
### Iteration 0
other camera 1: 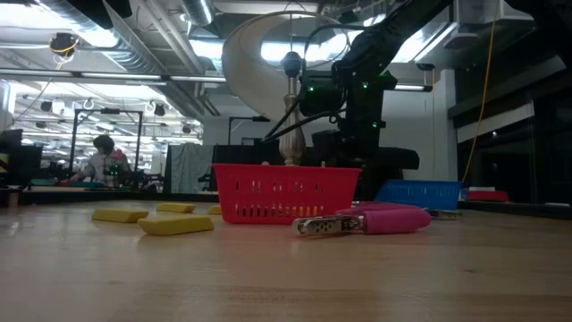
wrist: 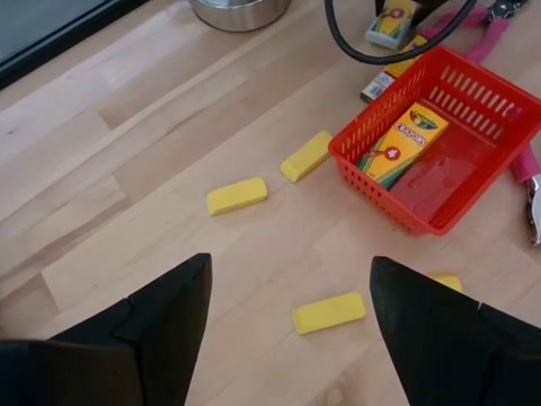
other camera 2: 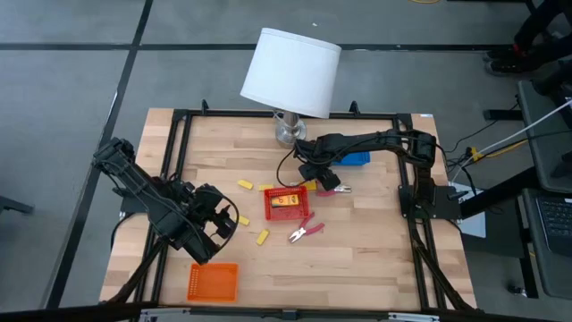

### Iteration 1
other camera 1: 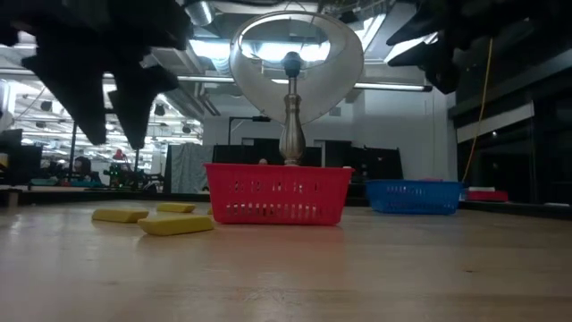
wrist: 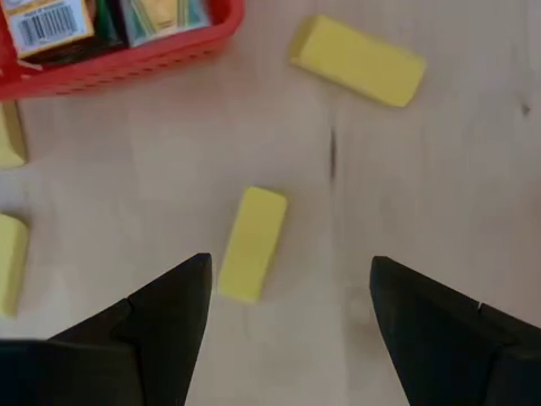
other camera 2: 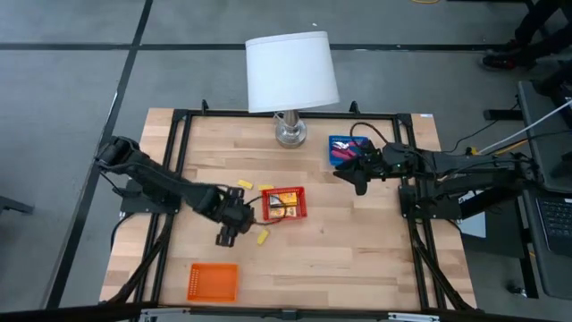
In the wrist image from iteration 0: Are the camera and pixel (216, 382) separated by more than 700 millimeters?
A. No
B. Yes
A.
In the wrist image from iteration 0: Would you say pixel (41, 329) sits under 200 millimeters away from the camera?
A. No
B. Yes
A.
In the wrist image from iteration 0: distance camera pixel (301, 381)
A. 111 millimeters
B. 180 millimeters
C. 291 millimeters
C.
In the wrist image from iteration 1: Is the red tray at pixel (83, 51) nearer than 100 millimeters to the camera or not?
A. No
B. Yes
A.
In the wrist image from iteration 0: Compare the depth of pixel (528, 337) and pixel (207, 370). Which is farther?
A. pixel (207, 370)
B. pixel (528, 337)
A.
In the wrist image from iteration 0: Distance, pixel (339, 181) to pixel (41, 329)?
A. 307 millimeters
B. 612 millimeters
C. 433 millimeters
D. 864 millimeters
A.
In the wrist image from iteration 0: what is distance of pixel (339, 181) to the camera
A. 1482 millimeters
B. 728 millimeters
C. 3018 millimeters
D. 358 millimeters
D.
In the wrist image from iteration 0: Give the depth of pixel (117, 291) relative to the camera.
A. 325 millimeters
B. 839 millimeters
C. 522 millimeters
A.
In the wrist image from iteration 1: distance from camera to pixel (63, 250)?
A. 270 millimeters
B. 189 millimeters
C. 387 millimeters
B.
